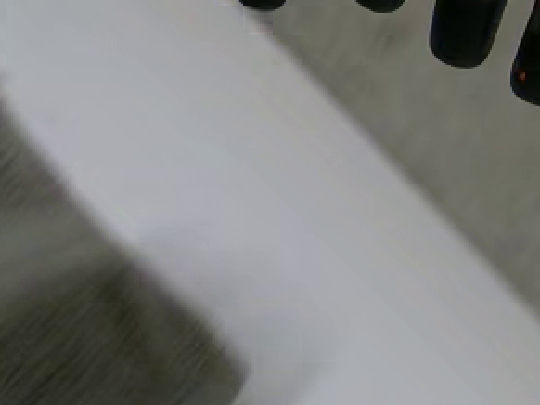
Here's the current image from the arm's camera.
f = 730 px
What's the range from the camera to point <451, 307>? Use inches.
I'd estimate 19.2 in.
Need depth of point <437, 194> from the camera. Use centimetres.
The camera is 61.5 cm from point <437, 194>.
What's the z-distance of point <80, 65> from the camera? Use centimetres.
It's about 37.3 cm away.
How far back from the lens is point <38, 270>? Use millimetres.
Close to 252 mm.
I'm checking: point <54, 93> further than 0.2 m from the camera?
yep
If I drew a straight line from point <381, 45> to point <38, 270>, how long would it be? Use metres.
It's about 0.425 m.
